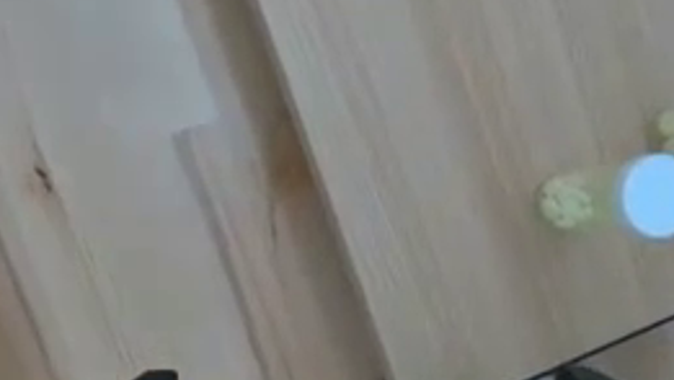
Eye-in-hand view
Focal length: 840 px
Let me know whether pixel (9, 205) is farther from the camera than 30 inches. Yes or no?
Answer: no
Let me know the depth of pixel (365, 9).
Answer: approximately 12.4 inches
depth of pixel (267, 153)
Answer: approximately 13.7 inches
